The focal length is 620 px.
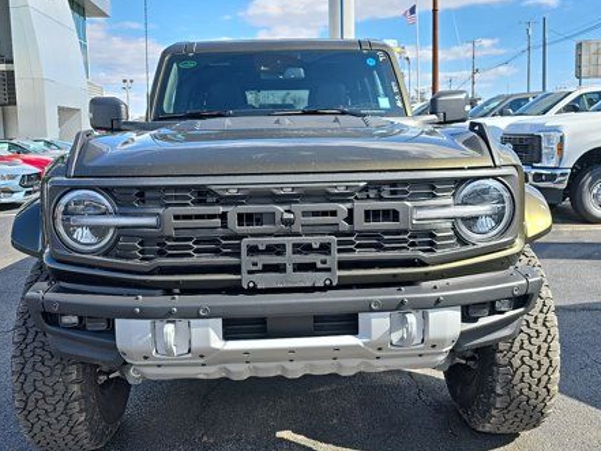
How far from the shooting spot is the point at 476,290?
2.22 meters

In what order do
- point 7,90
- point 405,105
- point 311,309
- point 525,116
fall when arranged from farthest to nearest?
point 7,90 > point 525,116 > point 405,105 > point 311,309

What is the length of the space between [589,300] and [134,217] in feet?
13.1

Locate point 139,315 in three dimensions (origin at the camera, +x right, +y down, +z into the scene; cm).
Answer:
(-55, 30, 213)

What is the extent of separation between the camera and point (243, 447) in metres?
2.85

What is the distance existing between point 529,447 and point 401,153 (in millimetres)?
1485

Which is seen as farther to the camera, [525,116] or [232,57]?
[525,116]

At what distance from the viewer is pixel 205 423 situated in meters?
3.08

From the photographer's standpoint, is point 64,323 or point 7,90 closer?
point 64,323

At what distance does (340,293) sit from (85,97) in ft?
112

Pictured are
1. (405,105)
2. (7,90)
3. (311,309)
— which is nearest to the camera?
(311,309)

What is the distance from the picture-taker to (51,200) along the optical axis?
2262mm

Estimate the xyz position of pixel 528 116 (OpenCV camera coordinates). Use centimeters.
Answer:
(409, -196, 1101)

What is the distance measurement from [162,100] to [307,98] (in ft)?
2.95

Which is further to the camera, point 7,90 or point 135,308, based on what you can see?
point 7,90

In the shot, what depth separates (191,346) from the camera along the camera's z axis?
215 centimetres

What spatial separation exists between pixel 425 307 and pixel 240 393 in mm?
1561

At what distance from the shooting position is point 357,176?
2192 millimetres

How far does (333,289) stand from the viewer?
7.24ft

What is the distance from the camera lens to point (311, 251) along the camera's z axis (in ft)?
7.17

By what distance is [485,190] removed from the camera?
2337 millimetres

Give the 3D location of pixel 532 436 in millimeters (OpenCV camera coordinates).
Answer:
(1056, 960, 2875)

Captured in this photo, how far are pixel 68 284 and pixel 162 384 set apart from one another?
1462mm
